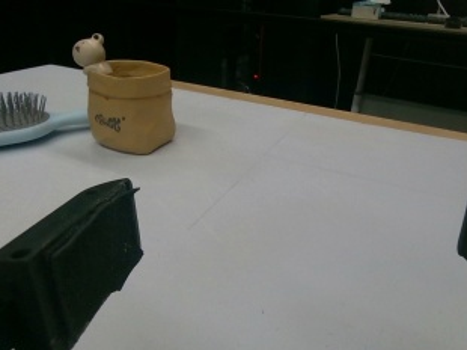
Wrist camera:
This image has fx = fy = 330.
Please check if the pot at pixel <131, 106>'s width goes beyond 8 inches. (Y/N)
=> N.
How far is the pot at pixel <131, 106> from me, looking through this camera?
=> 11.6 inches.
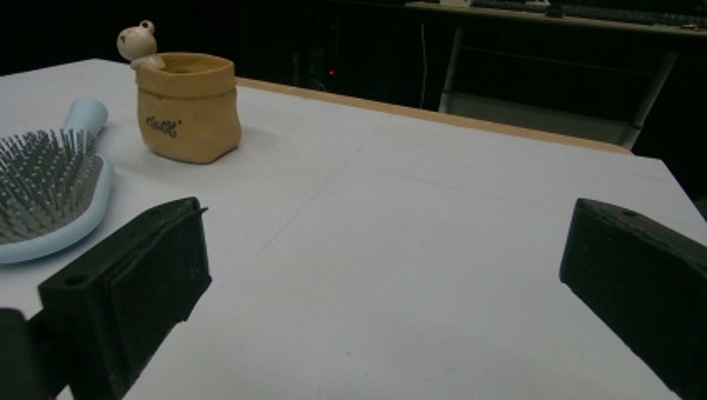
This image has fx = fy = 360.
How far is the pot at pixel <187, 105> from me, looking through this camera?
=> 10.9 inches.
